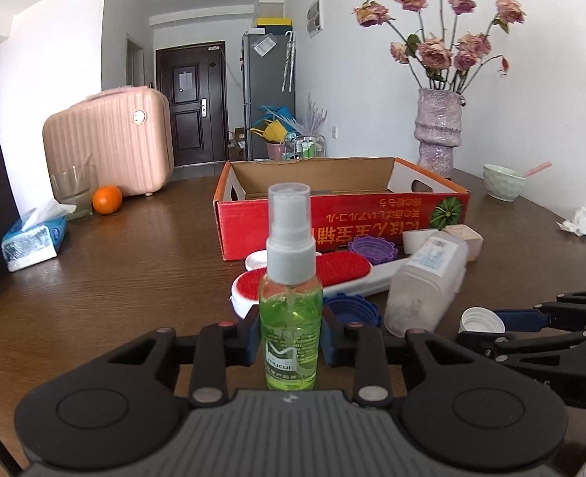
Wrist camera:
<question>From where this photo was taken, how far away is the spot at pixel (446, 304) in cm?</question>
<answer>About 18.8 cm.</answer>
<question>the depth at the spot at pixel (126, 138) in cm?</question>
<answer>About 48.8 cm.</answer>
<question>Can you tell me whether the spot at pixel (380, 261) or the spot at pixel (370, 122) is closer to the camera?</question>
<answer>The spot at pixel (380, 261).</answer>
